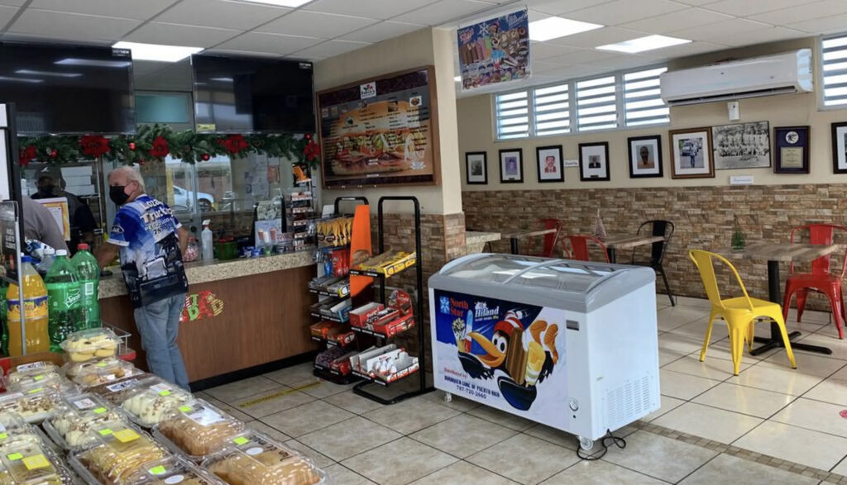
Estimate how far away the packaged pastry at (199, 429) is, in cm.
200.8
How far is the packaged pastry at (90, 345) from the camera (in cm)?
285.4
